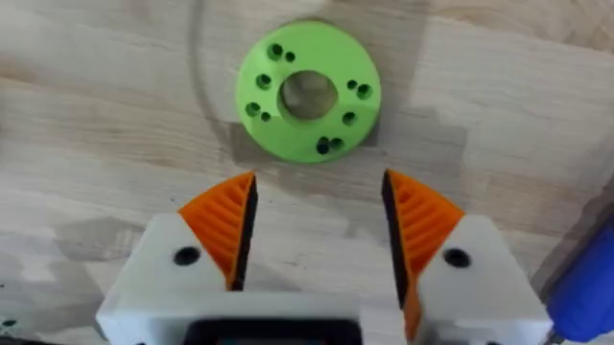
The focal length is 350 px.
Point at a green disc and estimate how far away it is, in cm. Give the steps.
Position in the image: (308, 46)
Opposite edges: (258, 42), (358, 143)
Apparent span = sqrt((358 - 258)^2 + (143 - 42)^2) = 142 px
Physical span: about 8.6 cm
Depth = focal length * physical span / apparent span = 350 * 8.6 / 142 = 21.2 cm
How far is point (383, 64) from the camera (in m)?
0.222
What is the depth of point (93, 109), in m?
0.243
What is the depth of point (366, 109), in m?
0.215
